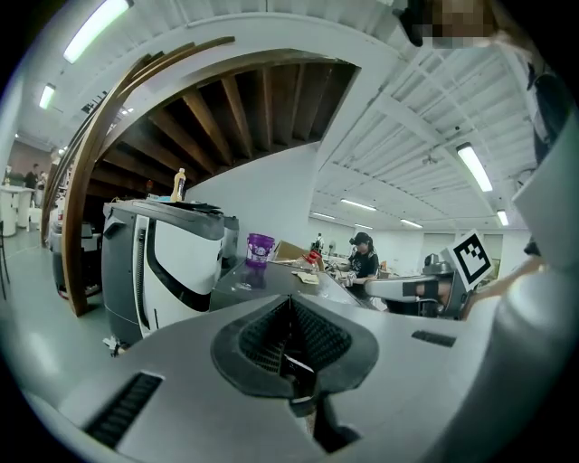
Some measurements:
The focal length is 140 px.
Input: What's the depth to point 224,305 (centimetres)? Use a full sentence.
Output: Measured from the camera, point 224,305 is 38.4cm away.
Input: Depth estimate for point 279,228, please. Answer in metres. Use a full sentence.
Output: Point 279,228 is at a depth of 1.748m.
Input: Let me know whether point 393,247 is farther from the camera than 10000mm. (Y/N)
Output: N
